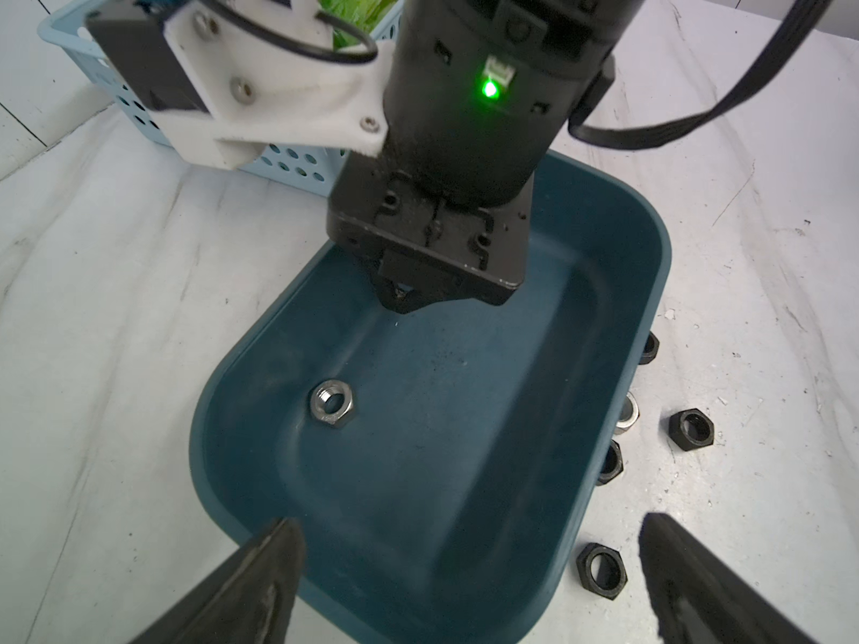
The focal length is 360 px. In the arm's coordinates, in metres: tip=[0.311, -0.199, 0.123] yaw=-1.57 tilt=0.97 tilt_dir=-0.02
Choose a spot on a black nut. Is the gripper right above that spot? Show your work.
Black nut: pixel (691, 428)
Where the gripper would land: (450, 530)
Error right in the image ≈ 0.144 m
Error up in the image ≈ 0.050 m
Image right, in the arm's axes = (cos(yaw), sin(yaw)) = (cos(-1.57), sin(-1.57)) = (0.001, -1.000)
Image up, in the arm's axes = (-sin(yaw), cos(yaw)) = (1.000, 0.001)
Move = error right × image right + error up × image up = 0.144 × (0.001, -1.000) + 0.050 × (1.000, 0.001) = (0.050, -0.144) m
New position = tip + move = (0.311, -0.199) + (0.050, -0.144) = (0.361, -0.343) m
Distance to move = √(0.050² + (-0.144)²) = 0.152 m
Lined up (within 0.02 m)? 0.152 ≥ 0.02, so no
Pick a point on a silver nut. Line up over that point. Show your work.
Silver nut: pixel (333, 388)
Where the gripper would land: (450, 530)
Error right in the image ≈ -0.069 m
Error up in the image ≈ 0.068 m
Image right, in the arm's axes = (cos(yaw), sin(yaw)) = (cos(-1.57), sin(-1.57)) = (0.001, -1.000)
Image up, in the arm's axes = (-sin(yaw), cos(yaw)) = (1.000, 0.001)
Move = error right × image right + error up × image up = -0.069 × (0.001, -1.000) + 0.068 × (1.000, 0.001) = (0.068, 0.069) m
New position = tip + move = (0.311, -0.199) + (0.068, 0.069) = (0.379, -0.130) m
Distance to move = √(0.068² + 0.069²) = 0.097 m
Already lined up (within 0.02 m)? 0.097 ≥ 0.02, so no
